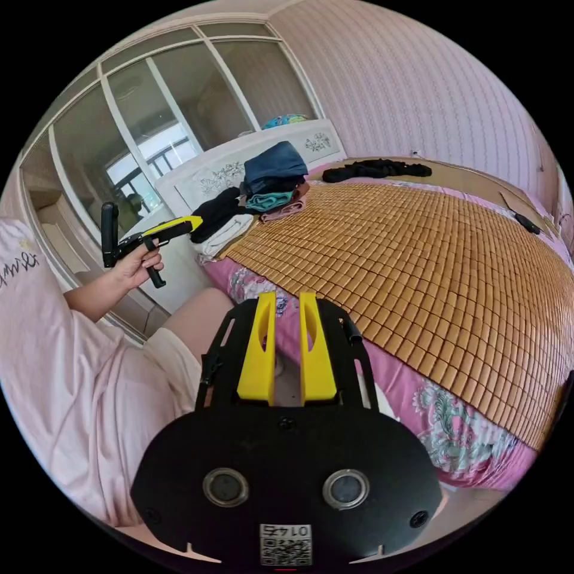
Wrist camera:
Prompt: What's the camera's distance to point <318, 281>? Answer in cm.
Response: 43 cm.

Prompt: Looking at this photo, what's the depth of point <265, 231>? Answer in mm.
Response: 753 mm.

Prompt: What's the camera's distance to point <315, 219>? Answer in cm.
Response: 67 cm.

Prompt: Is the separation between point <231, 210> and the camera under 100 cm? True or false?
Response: True.

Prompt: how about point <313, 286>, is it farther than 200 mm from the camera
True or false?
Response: True.

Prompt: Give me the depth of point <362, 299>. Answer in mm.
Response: 346 mm.

